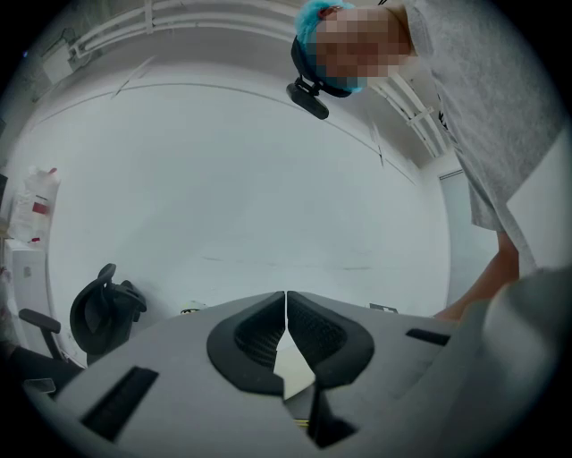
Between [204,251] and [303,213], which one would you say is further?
[303,213]

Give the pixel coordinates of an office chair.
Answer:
(104, 313)

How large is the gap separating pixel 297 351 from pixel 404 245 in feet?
4.43

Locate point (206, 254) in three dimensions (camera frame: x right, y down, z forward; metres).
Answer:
(-0.324, 0.116, 0.513)

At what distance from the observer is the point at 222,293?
1.672ft

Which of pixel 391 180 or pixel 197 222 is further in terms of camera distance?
pixel 391 180

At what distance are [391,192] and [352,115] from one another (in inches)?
37.07

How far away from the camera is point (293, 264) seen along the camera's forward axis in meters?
0.64

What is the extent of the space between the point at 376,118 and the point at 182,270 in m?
2.57

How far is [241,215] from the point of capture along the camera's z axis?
588mm

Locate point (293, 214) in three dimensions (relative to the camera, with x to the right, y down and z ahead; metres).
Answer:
(0.047, -0.064, 0.677)

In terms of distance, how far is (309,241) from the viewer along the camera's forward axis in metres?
0.69

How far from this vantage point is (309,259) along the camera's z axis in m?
0.67

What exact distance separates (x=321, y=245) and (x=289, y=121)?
82.4cm

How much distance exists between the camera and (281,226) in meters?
0.65

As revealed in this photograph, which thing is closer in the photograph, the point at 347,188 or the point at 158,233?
the point at 158,233

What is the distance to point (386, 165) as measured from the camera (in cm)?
113.2

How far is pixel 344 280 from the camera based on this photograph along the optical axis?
2.403ft
